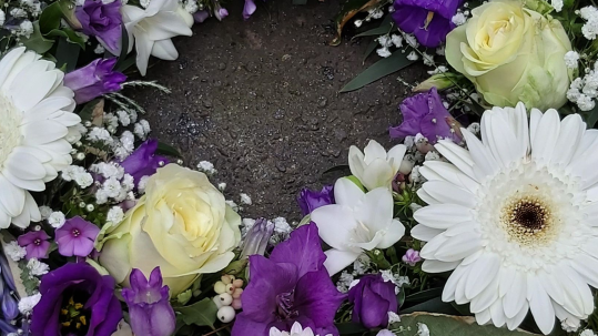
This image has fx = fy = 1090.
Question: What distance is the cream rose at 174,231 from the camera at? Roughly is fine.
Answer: Roughly 461 mm

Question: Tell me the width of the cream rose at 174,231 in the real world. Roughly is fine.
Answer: Roughly 60 mm

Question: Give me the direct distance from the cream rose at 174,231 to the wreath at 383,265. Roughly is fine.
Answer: Roughly 96 mm

